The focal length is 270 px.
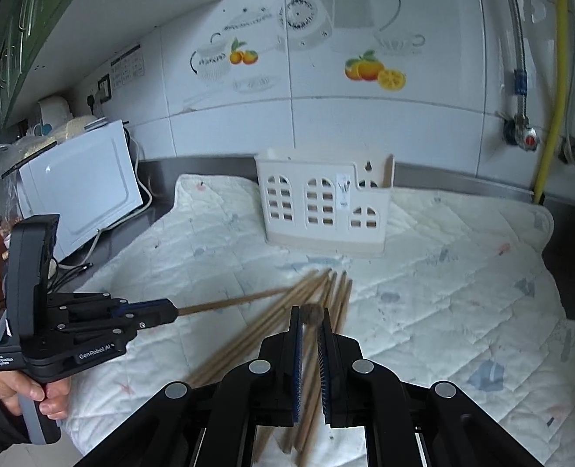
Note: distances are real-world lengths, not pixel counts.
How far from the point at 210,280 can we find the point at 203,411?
12.39 inches

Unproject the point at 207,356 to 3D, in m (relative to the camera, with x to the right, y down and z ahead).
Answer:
(-0.087, 0.129, 0.256)

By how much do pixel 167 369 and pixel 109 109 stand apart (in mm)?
801

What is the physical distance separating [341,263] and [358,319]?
4.21 inches

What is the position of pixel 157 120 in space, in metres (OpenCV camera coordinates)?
(-0.337, -0.290, 0.590)

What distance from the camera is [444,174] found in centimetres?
37.1

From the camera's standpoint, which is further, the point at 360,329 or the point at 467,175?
the point at 467,175

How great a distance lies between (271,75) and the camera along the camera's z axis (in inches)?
16.76

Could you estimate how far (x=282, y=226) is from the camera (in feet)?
1.339

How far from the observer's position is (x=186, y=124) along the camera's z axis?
56.0cm

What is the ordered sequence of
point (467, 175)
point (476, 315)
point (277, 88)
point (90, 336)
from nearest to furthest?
point (90, 336) < point (476, 315) < point (467, 175) < point (277, 88)

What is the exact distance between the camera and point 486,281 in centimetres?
29.7

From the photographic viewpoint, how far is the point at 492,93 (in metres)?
0.280

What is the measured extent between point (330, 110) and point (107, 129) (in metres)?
0.509

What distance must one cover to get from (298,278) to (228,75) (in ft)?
1.334

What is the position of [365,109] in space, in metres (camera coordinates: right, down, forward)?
(0.123, -0.204, 0.393)

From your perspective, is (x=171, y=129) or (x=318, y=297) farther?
(x=171, y=129)

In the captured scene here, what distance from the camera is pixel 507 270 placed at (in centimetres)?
30.6

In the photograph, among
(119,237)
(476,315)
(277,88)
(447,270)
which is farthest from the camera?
(119,237)

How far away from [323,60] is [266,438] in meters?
0.504

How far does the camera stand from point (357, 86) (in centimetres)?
37.8

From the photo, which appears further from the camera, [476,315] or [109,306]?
[476,315]

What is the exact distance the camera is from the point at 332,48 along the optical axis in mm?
360
